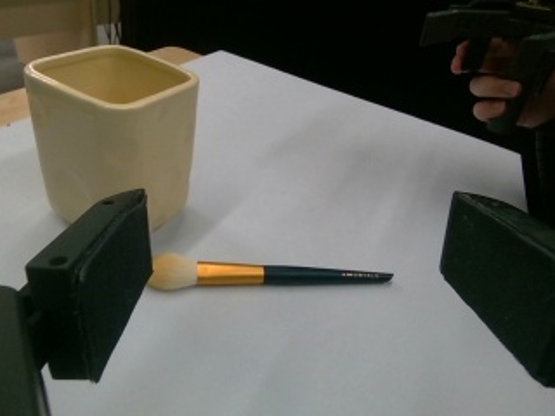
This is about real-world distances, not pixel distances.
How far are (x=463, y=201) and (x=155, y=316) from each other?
7.78 inches

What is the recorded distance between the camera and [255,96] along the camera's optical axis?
1.709 feet

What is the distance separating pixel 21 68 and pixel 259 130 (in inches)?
77.23

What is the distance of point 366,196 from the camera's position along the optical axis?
382mm

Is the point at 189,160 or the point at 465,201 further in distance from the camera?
the point at 189,160

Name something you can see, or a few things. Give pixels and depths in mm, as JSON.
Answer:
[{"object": "brush", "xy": [264, 276], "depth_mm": 261}]

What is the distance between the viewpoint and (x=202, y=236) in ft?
0.956

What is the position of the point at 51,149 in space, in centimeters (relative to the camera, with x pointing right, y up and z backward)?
(-14.2, 3.6, -22.8)

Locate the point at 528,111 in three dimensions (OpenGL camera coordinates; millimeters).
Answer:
(241, 93, -373)

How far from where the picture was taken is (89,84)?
25.8cm

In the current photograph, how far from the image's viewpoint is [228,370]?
213mm

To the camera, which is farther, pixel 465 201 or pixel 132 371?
pixel 132 371

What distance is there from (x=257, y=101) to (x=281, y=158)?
14.1cm

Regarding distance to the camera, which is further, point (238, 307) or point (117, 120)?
point (238, 307)

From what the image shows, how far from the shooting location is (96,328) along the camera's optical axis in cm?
6.3

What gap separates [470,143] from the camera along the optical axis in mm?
539

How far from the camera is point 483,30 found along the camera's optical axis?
1.061 ft

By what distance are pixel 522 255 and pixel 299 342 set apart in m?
0.188
